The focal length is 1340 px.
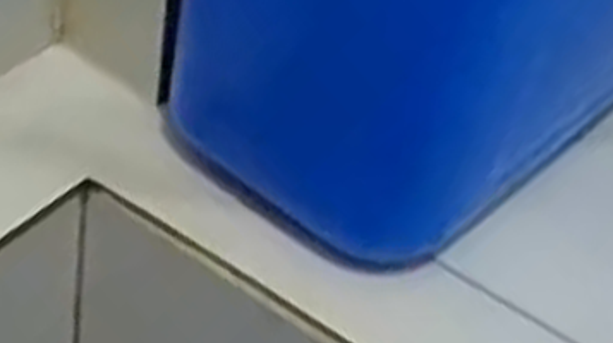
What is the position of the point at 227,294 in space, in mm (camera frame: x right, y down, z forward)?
(-38, 60, 649)

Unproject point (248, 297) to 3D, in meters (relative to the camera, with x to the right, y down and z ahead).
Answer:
(-0.028, 0.061, 0.643)

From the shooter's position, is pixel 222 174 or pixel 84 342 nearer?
pixel 222 174

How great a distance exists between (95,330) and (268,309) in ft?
0.45

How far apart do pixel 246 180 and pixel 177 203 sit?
36 mm

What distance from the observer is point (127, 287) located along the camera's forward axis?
69.3 centimetres

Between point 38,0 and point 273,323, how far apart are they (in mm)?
211

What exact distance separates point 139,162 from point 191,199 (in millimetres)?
34

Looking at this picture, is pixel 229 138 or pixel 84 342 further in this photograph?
pixel 84 342

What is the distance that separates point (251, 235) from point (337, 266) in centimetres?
4.5

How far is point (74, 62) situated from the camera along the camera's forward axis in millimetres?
718

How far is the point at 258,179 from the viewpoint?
65.2 cm

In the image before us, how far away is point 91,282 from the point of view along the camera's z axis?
71.0 centimetres

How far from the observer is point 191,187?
0.67 m

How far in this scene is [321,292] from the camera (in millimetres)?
637

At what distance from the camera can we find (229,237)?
25.68 inches

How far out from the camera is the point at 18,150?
68.0 cm

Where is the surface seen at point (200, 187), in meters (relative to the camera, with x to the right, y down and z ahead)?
(-0.053, 0.008, 0.666)

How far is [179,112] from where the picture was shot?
2.175ft

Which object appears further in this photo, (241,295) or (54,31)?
(54,31)
